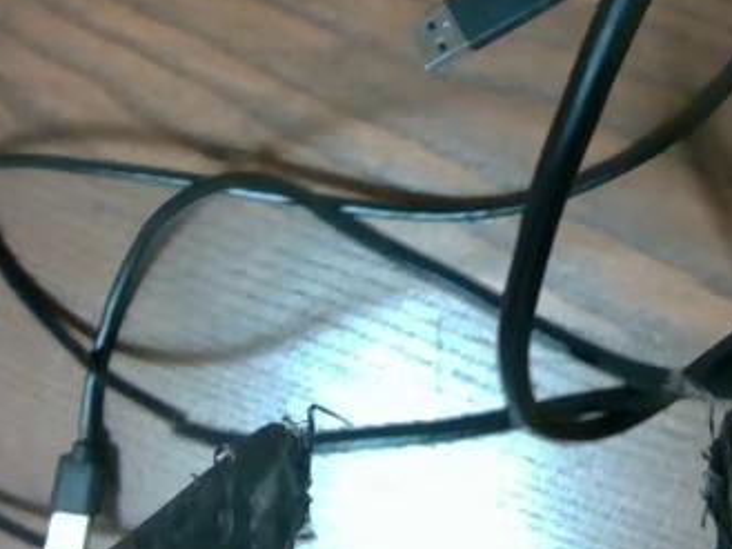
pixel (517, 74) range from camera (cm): 18.0
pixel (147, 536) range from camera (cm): 7.1
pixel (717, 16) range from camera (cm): 15.9
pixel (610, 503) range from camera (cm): 19.4
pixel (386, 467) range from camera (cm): 21.8
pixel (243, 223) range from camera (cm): 22.0
